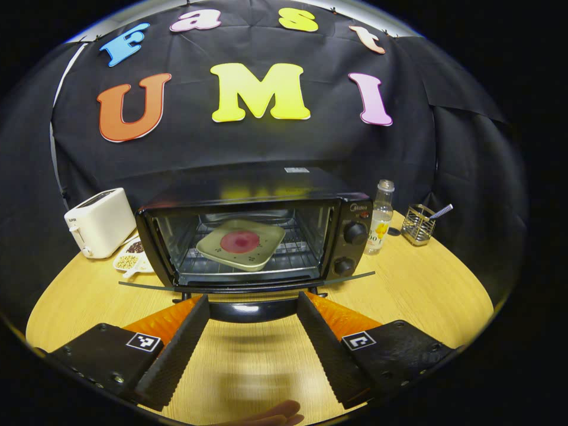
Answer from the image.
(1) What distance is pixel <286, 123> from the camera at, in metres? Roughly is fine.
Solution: 0.59 metres from the camera.
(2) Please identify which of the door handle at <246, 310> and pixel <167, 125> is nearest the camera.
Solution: The door handle at <246, 310>.
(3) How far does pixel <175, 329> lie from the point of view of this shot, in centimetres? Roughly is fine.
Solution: Maybe 7 centimetres.
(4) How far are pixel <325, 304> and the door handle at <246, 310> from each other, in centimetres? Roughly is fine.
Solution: Around 6 centimetres, point to point.
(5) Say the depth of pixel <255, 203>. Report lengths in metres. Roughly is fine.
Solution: That's 0.23 metres.
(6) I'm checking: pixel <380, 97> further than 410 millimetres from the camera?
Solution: yes
